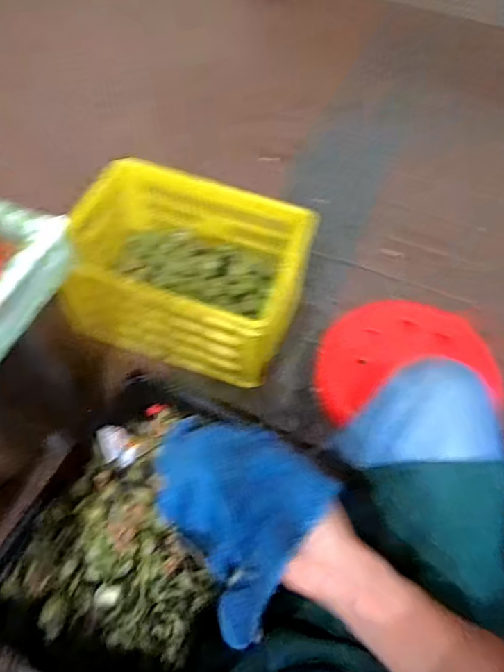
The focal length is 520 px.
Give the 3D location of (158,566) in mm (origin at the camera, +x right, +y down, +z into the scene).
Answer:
(-140, 344, 774)

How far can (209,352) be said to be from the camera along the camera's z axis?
1210 mm

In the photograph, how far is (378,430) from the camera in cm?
56.6

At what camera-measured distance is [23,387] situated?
3.807 ft

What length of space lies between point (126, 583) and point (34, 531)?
18.9cm

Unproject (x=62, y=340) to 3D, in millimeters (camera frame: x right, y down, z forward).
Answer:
(-442, 11, 1208)

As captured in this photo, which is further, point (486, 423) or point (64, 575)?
point (64, 575)

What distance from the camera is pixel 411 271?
1.79m

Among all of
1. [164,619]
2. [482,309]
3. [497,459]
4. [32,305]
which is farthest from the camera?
[482,309]

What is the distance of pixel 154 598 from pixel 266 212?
0.85 m

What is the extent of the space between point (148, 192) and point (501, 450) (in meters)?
1.06

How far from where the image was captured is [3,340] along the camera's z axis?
1.927 ft

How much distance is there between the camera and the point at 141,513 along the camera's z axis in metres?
0.82

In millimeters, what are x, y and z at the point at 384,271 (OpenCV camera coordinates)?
(478, -234, 1862)

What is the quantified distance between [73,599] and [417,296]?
1421mm

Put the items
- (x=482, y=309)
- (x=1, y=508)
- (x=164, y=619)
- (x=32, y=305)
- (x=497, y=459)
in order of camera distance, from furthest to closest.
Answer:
(x=482, y=309) > (x=1, y=508) > (x=164, y=619) > (x=32, y=305) > (x=497, y=459)

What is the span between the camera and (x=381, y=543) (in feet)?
1.76

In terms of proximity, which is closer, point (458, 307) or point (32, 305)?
point (32, 305)

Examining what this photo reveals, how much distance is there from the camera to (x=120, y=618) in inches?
29.45

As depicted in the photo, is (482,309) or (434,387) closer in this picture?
(434,387)

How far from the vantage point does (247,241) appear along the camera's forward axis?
4.252 ft

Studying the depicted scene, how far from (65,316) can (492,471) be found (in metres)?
0.99

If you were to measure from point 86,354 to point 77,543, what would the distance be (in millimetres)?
531
